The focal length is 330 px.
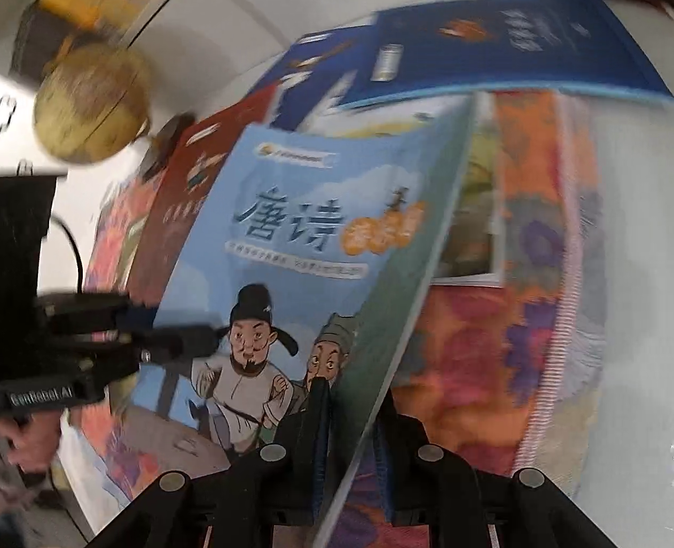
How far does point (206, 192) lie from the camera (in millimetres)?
279

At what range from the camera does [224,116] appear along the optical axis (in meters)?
0.328

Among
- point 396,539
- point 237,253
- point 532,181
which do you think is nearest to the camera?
point 396,539

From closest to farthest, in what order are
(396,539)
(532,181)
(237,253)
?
(396,539), (532,181), (237,253)

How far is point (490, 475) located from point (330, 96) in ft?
0.875

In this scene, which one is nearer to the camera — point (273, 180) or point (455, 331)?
point (455, 331)

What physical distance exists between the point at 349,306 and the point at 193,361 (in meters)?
0.096

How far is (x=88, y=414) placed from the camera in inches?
14.26

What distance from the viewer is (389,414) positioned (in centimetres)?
9.2

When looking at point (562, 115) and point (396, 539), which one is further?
point (562, 115)

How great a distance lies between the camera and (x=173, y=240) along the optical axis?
0.937 feet

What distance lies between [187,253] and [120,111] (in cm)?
32.1

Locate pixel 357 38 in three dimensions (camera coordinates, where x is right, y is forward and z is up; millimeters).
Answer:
(18, 267, 236)

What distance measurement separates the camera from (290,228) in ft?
0.589

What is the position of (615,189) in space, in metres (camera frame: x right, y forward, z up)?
(0.136, 0.116, 0.046)

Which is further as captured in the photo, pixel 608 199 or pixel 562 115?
pixel 562 115

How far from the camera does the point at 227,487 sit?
0.195 feet

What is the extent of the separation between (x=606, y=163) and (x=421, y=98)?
121 mm

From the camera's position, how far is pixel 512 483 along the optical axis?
5.9cm

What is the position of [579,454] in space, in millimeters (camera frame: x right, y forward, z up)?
(99, 91, -70)

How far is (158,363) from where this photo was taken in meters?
0.152

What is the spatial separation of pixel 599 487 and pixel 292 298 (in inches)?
6.77
